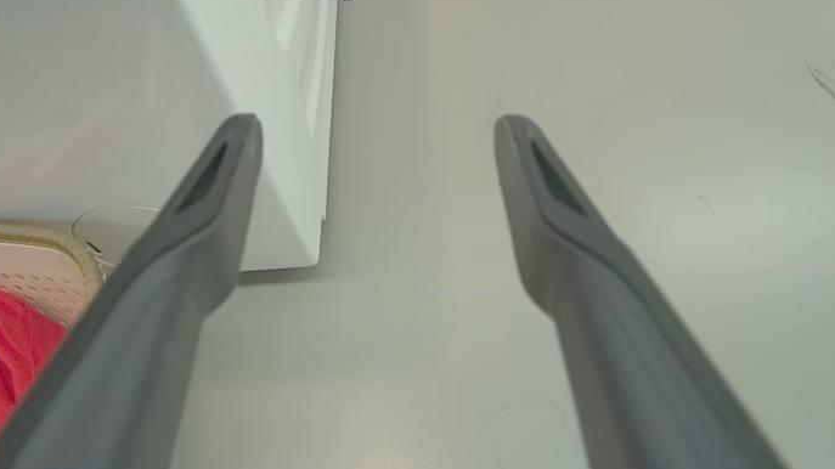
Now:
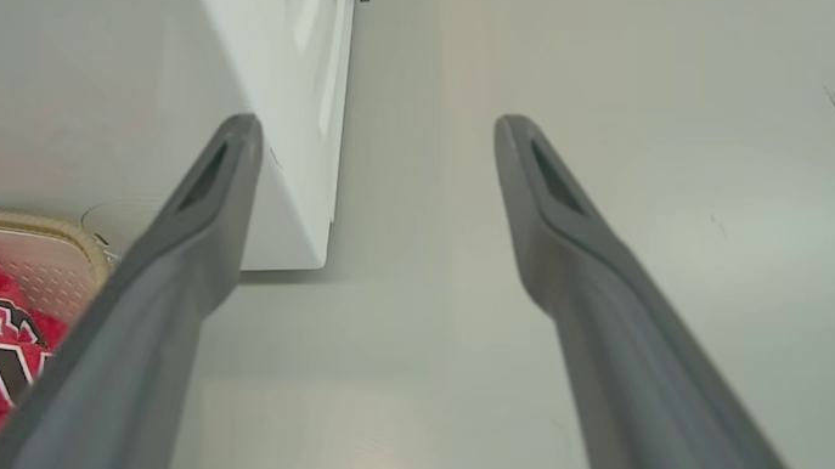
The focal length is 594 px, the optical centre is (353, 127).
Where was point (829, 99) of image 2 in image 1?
[810, 75]
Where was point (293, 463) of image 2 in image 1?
[294, 461]
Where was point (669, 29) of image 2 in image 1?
[650, 14]
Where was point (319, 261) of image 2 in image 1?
[312, 259]
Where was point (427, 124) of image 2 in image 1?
[414, 118]
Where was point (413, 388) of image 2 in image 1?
[411, 380]
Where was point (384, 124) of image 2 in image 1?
[372, 120]
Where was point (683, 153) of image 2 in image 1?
[668, 136]
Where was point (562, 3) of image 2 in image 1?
out of view
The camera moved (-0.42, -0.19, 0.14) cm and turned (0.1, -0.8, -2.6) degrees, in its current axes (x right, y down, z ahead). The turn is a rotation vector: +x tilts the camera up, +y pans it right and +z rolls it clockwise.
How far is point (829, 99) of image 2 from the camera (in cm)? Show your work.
Same point in image 1: (810, 75)
Lens distortion: too large to triangulate
Estimated depth ≈ 52.4 cm
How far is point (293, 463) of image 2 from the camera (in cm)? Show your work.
Same point in image 1: (294, 461)
Lens distortion: small
Without the rotation = (294, 461) rotated by (-0.1, 0.8, 2.6) degrees = (287, 459)
Disparity in x = 287 − 293 = -6 px, too small to triangulate
Estimated depth ≈ 39.2 cm
